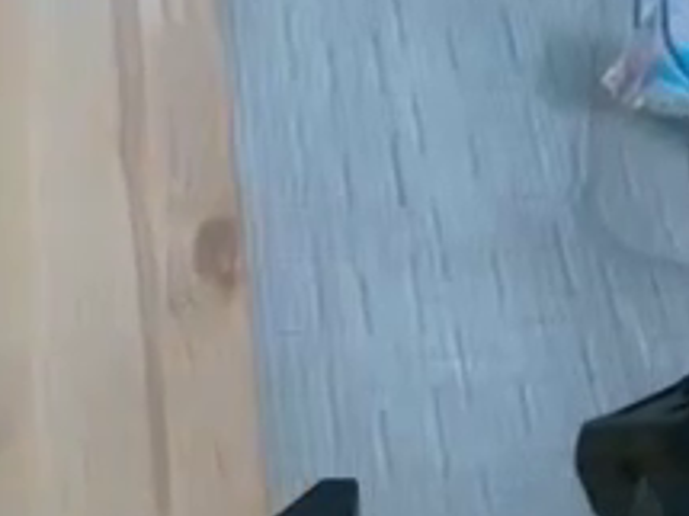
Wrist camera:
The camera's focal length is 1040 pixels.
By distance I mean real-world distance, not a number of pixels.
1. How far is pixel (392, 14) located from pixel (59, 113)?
14.9 cm
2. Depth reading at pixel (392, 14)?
46.5 cm
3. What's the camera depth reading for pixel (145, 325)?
37.8 cm
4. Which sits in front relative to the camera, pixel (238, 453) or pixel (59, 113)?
pixel (238, 453)
